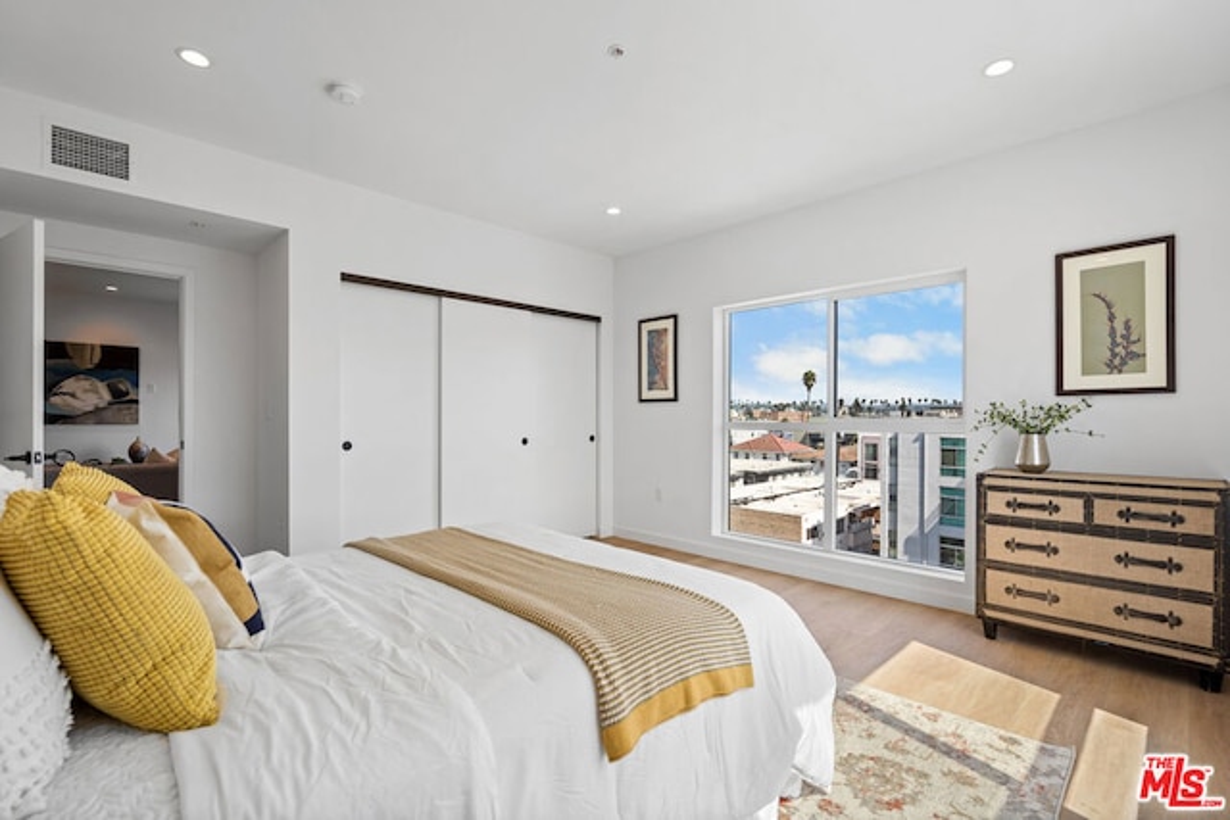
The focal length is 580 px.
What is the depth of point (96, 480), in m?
1.391
